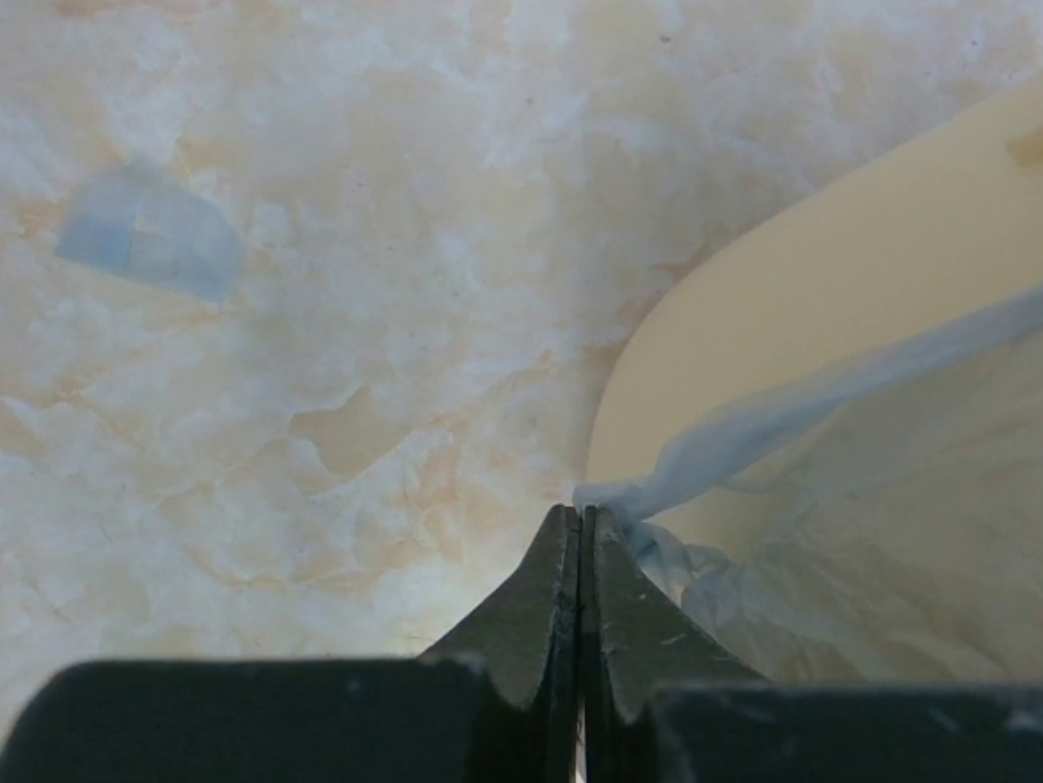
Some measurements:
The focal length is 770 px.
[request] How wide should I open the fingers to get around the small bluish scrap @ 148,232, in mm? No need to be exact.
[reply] approx. 37 mm
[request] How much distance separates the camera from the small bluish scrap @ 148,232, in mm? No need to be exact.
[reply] approx. 265 mm
